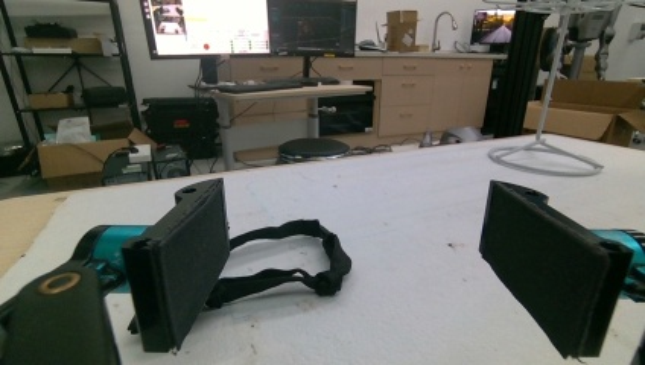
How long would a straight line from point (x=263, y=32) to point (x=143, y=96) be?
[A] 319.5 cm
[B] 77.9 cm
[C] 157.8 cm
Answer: [C]
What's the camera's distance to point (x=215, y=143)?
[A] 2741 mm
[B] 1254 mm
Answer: [A]
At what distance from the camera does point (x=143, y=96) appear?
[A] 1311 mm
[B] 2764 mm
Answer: [B]
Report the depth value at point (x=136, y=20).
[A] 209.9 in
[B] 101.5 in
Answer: [B]
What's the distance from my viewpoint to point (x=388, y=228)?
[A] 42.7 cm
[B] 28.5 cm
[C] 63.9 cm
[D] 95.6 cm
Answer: [B]
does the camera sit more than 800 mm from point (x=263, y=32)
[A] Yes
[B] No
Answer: [A]
